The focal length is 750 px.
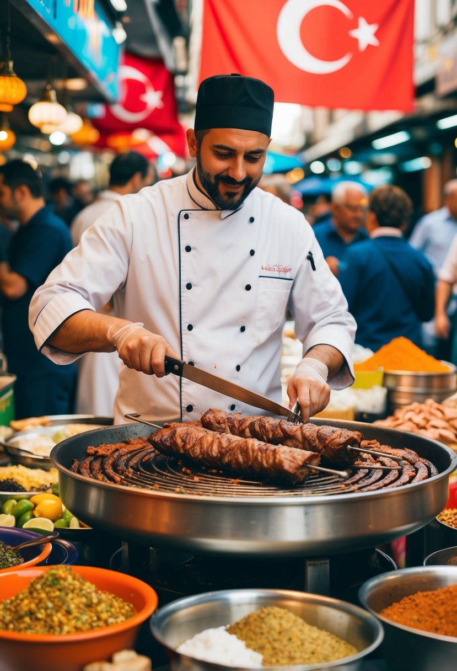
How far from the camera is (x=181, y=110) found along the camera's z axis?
17.3 meters

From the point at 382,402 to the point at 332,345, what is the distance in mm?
1977

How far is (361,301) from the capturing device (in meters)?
6.28

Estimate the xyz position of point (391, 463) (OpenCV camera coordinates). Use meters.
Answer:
(0.51, 0.40, 2.37)

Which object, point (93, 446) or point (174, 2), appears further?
point (174, 2)

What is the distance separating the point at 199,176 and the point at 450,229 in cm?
716

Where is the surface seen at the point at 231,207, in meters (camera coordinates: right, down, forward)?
(0.01, -0.51, 3.02)

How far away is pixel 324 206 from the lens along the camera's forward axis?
476 inches

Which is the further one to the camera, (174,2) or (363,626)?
(174,2)

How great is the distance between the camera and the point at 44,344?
272 centimetres

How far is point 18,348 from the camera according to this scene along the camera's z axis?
5922mm

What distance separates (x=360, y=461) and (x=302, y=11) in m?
2.97

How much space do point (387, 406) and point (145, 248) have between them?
8.41 feet

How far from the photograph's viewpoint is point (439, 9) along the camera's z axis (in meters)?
15.2

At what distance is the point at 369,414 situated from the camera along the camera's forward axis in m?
4.86

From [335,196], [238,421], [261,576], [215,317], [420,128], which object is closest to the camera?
[261,576]

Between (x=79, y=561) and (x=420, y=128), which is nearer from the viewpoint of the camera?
(x=79, y=561)

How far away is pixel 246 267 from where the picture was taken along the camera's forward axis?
315 centimetres

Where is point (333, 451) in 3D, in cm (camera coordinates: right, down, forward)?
(32, 35, 227)

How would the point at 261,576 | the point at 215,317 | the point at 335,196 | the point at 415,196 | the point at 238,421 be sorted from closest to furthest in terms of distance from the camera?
the point at 261,576, the point at 238,421, the point at 215,317, the point at 335,196, the point at 415,196

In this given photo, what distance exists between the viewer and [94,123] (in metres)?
9.83

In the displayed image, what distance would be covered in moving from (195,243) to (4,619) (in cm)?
176

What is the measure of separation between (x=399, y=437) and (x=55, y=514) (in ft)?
4.24
